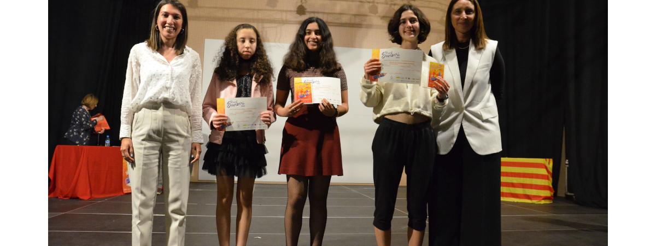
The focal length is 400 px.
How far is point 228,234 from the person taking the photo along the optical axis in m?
2.21

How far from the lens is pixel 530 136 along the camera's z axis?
6.77 metres

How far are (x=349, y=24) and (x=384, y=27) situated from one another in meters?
0.71

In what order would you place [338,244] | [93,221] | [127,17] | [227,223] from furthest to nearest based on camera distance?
1. [127,17]
2. [93,221]
3. [338,244]
4. [227,223]

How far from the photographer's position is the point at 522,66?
6.94 m

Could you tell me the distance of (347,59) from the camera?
24.6 feet

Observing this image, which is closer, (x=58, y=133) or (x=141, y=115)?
(x=141, y=115)

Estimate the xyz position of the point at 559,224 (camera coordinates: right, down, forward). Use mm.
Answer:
(2344, 1032, 4082)

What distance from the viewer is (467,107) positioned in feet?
6.23

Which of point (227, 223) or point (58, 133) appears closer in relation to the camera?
point (227, 223)

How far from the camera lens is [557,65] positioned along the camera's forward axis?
6.27 meters

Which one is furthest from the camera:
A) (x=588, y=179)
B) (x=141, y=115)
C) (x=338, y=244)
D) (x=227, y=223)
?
(x=588, y=179)

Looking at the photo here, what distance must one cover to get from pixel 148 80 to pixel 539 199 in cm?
553

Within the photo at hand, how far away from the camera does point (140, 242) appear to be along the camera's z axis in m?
1.86

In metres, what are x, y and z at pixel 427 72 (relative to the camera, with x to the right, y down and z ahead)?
(0.50, -0.26, 2.04)

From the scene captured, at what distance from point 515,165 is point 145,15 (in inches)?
275

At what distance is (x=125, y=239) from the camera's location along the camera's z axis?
3064 millimetres

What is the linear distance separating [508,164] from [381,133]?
478 cm

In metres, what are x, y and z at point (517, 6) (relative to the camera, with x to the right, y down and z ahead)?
(3.29, -2.02, 6.99)

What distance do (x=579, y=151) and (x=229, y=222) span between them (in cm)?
552

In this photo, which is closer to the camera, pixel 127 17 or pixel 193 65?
pixel 193 65

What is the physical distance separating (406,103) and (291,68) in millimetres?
659

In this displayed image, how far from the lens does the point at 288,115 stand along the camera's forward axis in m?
2.12
